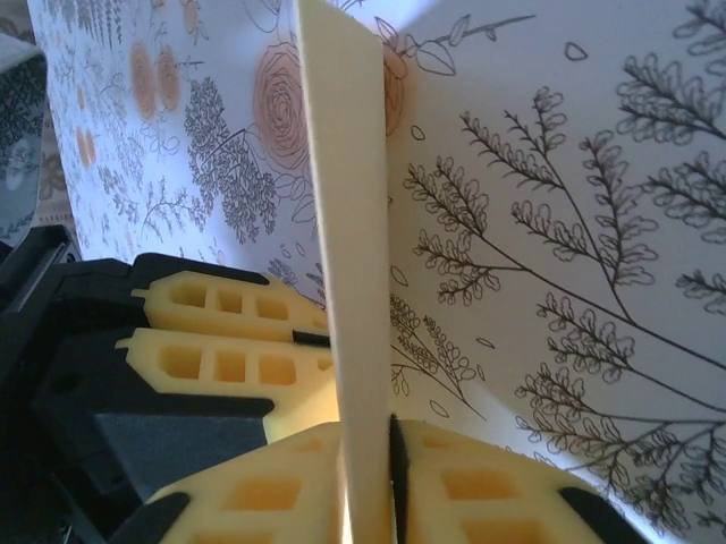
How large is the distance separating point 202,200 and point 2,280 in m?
0.104

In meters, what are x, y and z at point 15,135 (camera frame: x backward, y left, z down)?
(-0.089, 0.072, -0.028)

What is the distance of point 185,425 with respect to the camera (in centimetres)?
9.4

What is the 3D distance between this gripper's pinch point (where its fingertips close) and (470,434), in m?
0.032

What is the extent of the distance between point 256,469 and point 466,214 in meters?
0.065

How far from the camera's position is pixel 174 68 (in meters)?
0.204

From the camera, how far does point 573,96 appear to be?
0.248 ft

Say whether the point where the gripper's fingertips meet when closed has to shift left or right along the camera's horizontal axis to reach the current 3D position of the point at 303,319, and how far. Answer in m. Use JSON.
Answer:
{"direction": "left", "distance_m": 0.020}

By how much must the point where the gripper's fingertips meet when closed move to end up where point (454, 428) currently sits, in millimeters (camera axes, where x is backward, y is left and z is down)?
(-22, -22, 6)

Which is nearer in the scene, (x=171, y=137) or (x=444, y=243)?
(x=444, y=243)

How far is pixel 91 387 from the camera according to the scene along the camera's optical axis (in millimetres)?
93

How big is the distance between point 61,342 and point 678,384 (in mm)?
128

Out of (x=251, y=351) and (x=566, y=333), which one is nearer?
(x=566, y=333)

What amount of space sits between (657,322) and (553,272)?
0.063 feet

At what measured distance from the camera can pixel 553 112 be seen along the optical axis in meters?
0.079

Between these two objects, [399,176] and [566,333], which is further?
[399,176]

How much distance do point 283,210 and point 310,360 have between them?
6.0 cm

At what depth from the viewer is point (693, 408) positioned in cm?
7.2

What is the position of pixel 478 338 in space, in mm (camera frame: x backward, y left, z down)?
(-103, -26, 15)

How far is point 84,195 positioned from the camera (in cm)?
45.3

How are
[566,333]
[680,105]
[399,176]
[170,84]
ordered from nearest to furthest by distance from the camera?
[680,105] → [566,333] → [399,176] → [170,84]

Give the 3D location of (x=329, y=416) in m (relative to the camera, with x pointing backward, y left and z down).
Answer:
(-0.119, 0.010, 0.039)

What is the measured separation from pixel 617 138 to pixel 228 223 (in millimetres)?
160

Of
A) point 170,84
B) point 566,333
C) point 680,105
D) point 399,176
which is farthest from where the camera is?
point 170,84

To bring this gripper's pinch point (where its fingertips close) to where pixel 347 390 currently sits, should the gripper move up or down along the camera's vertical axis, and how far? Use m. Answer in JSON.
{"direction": "up", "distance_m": 0.017}

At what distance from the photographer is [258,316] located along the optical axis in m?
0.127

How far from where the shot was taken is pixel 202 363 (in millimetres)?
107
